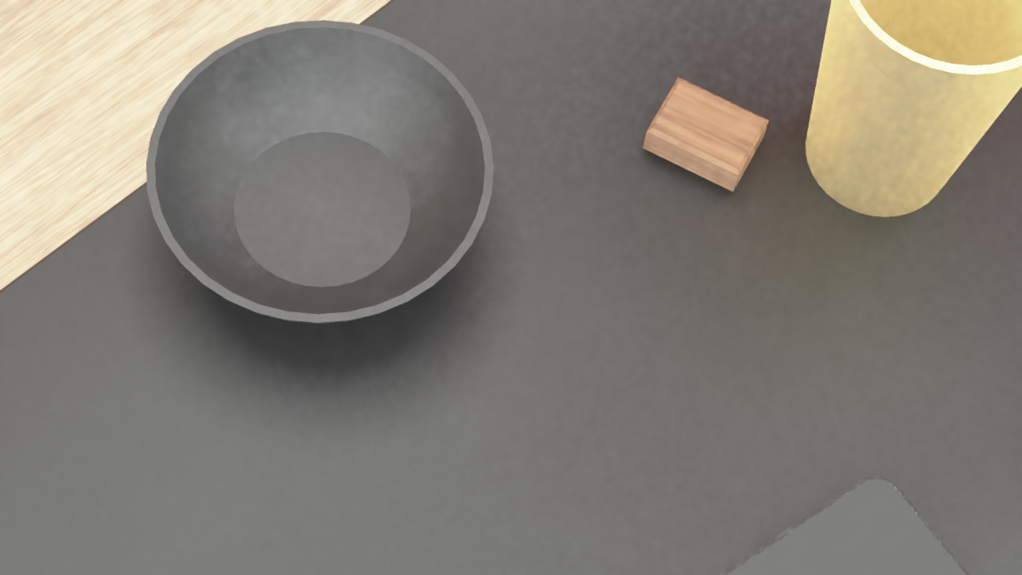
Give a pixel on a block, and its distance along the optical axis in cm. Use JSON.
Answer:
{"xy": [705, 134], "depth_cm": 72.7}

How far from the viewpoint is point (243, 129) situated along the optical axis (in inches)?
28.38

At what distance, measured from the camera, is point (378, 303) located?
680mm

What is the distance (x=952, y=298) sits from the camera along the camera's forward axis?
721mm

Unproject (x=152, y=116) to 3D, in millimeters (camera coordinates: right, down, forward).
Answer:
(-199, -95, 1133)

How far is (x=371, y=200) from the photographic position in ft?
2.359

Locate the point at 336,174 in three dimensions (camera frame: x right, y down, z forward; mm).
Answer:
(-62, -40, 723)

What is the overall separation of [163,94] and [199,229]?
0.443m

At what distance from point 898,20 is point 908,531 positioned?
0.590 ft

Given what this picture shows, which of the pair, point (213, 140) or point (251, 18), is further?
point (251, 18)

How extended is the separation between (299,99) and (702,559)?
0.708 ft

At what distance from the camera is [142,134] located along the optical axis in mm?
1139

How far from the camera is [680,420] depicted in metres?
0.694

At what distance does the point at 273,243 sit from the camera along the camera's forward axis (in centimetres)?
70.9

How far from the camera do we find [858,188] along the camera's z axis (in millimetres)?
717

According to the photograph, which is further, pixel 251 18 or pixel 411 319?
pixel 251 18

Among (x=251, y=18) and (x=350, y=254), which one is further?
(x=251, y=18)

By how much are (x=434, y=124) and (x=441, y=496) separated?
5.24 inches
